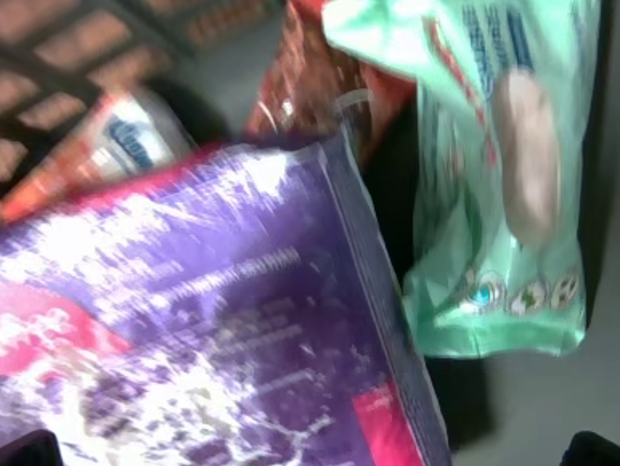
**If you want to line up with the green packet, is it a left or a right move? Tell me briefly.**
Hmm, right.

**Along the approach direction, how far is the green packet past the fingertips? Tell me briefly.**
The green packet: 3.1 inches.

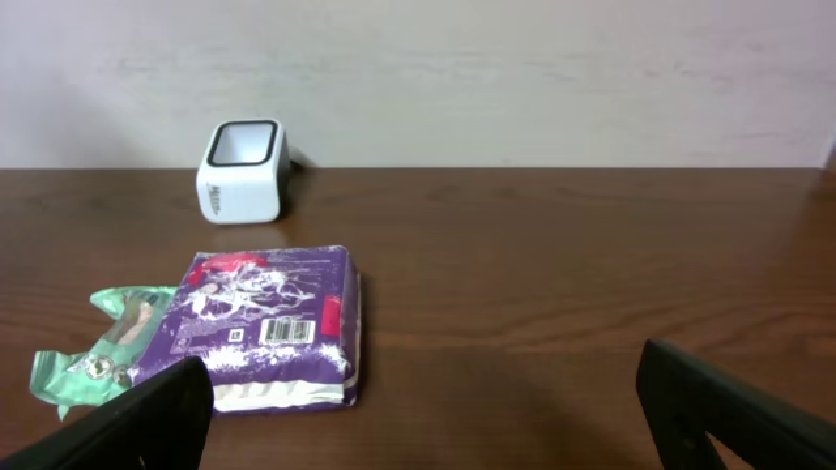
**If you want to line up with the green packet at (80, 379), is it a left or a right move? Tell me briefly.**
Hmm, left.

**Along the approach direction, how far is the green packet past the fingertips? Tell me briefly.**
The green packet: 4.6 inches.

